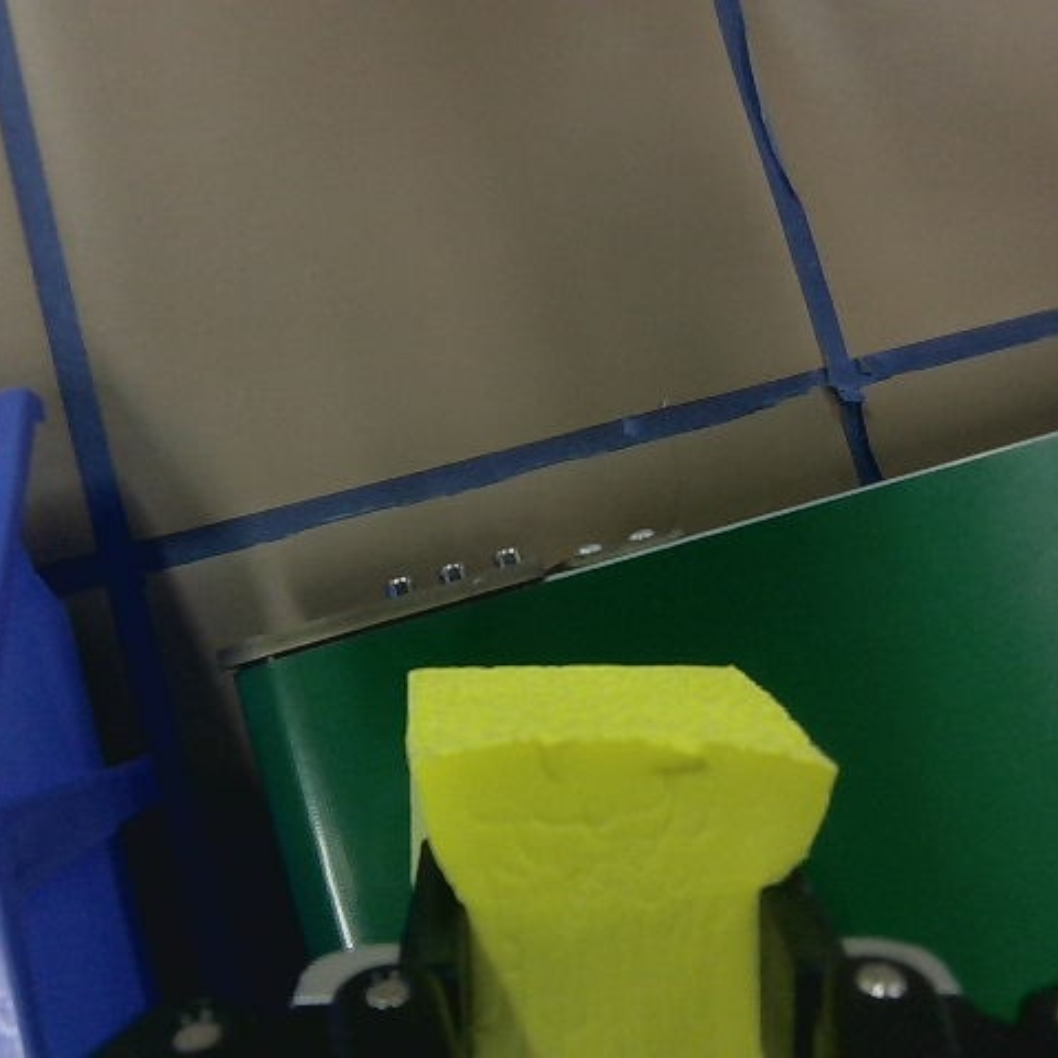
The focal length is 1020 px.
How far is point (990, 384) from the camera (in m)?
0.36
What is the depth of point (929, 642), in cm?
26.6
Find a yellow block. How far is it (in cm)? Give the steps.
Position in the image: (611, 810)
Edges: (439, 861), (799, 861)
Apparent span = 799 - 439 = 360 px
True span ≈ 4.7 cm
Depth = focal length · true span / apparent span = 1020 · 4.7 / 360 = 13.3 cm
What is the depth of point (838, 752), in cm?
25.8
